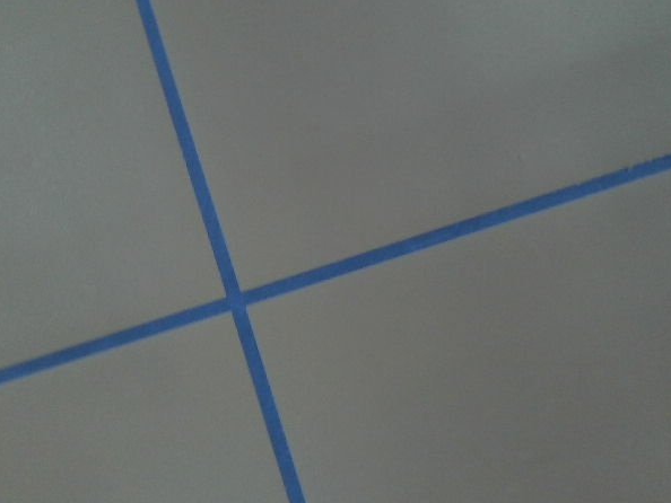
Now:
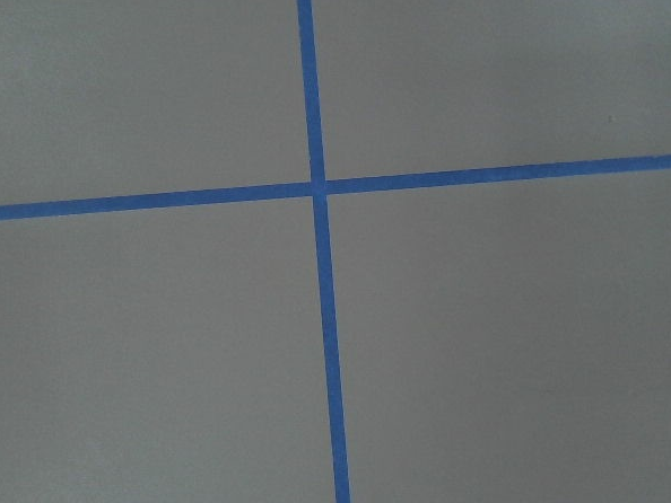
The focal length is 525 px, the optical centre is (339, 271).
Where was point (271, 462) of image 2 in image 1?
out of view
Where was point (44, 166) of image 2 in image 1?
out of view
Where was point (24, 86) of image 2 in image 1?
out of view
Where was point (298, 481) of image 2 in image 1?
out of view
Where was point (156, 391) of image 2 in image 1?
out of view
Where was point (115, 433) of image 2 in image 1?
out of view
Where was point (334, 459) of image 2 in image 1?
out of view
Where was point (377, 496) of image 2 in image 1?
out of view
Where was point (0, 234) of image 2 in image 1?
out of view
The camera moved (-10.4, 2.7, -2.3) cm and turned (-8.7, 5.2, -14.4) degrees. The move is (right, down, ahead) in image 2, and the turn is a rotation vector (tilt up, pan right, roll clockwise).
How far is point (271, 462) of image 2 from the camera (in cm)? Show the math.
Same point in image 1: out of view, so can't triangulate
Depth by eye ≈ 36.6 cm
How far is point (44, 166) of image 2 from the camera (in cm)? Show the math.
Same point in image 1: out of view, so can't triangulate
Depth by eye ≈ 36.2 cm
